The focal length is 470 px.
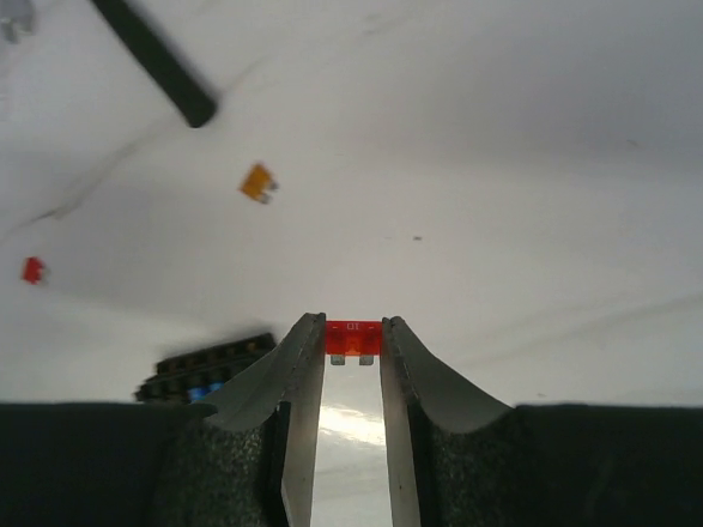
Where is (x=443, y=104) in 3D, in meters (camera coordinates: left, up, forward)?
(-0.047, 0.080, 0.238)

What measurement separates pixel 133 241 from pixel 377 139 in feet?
0.604

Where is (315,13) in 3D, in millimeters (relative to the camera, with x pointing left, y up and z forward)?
(20, 136, 258)

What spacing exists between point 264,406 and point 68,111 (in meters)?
0.338

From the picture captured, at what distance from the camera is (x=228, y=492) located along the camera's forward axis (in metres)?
0.048

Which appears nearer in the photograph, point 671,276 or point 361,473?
point 671,276

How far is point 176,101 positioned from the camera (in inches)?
11.05

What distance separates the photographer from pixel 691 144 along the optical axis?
0.202 m

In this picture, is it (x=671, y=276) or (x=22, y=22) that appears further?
(x=22, y=22)

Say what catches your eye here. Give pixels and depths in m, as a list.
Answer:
- small red fuse (352, 339): 0.147 m
- box (208, 367): 0.280 m

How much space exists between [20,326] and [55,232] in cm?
8.9

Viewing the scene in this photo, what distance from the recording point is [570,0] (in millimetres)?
213

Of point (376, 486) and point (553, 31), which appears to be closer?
point (553, 31)

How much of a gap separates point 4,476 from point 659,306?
24.6 centimetres

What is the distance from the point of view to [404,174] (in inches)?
9.83

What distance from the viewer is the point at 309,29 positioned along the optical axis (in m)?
0.260

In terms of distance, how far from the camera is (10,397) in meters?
0.390

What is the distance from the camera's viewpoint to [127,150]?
0.315m
